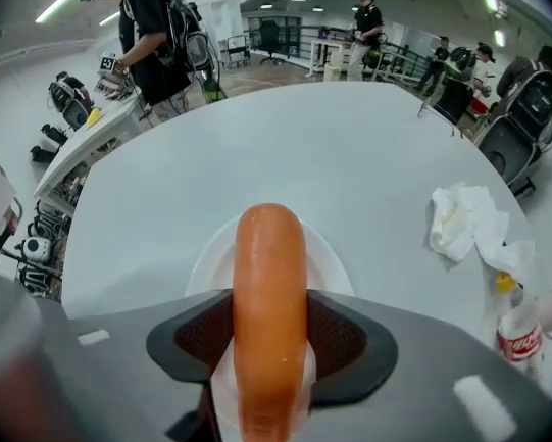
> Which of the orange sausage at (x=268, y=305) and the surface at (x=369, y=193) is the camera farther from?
The surface at (x=369, y=193)
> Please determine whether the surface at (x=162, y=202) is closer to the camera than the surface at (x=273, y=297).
No
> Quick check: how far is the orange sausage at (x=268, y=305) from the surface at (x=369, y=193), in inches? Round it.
6 in
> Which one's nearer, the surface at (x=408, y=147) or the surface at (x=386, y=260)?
The surface at (x=386, y=260)
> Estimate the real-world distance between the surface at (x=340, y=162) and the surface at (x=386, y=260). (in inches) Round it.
5 in
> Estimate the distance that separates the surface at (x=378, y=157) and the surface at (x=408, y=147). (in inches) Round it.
3 in
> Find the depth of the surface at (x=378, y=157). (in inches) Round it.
7 in
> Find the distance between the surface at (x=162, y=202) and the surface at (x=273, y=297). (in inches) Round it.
7 in
